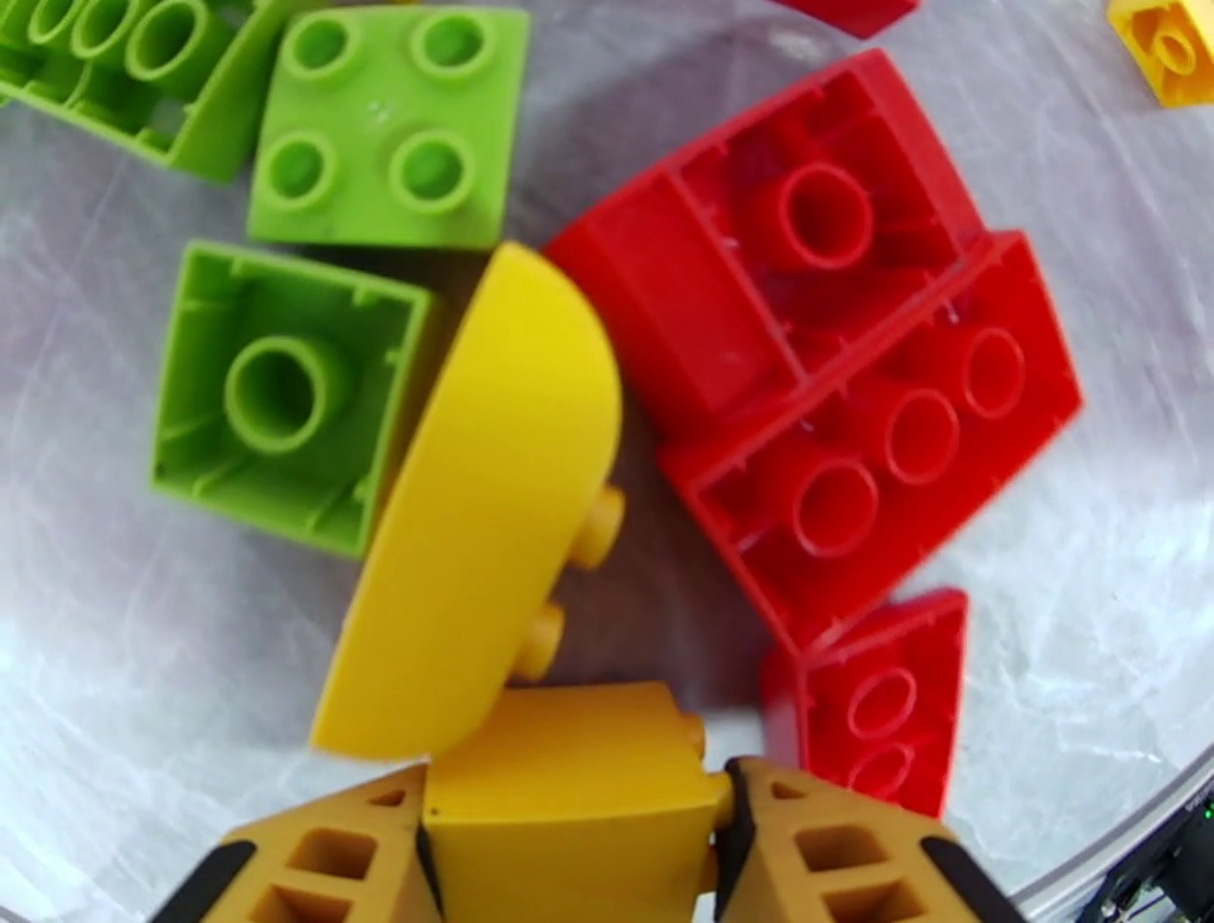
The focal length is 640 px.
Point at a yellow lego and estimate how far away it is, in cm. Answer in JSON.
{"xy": [500, 498], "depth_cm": 6.3}
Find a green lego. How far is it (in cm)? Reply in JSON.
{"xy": [386, 149], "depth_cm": 6.2}
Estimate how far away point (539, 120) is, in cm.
8.1
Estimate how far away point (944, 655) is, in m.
0.09
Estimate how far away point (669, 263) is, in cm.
7.0
